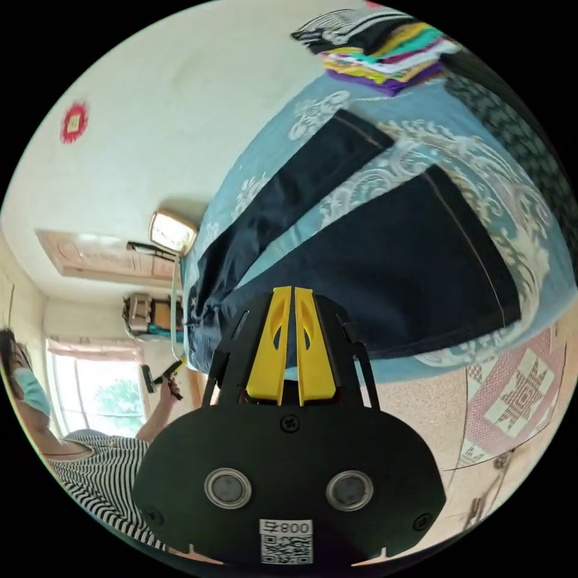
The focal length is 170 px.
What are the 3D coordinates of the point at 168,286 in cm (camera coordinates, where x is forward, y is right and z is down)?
(175.6, -153.4, -9.3)

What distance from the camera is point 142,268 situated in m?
1.364

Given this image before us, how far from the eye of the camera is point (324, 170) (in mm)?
237

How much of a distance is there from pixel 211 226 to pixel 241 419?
80.8 cm

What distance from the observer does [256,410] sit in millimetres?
47

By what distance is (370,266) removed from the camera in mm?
179

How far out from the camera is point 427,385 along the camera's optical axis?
1.338 ft

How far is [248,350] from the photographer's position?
0.240 feet

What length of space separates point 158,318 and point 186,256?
1.359 meters

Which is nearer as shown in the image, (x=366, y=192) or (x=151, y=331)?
(x=366, y=192)

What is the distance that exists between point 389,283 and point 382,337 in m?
0.057

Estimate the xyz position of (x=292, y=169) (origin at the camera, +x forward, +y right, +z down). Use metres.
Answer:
(0.299, 0.000, -0.263)

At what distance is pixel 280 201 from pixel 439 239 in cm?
28.6

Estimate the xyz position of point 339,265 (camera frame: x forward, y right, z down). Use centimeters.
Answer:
(21.0, 6.1, -3.7)

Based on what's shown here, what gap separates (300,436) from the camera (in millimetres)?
40

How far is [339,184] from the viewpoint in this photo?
21.6cm

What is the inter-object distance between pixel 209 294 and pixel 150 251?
1021mm

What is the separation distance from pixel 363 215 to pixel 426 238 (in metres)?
0.084

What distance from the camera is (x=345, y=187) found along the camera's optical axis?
211 millimetres

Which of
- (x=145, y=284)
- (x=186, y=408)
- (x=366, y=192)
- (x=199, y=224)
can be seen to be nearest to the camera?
(x=366, y=192)

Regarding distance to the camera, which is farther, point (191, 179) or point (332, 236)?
point (191, 179)

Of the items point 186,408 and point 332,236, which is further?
point 186,408

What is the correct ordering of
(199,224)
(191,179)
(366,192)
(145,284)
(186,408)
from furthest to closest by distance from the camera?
(186,408)
(145,284)
(199,224)
(191,179)
(366,192)
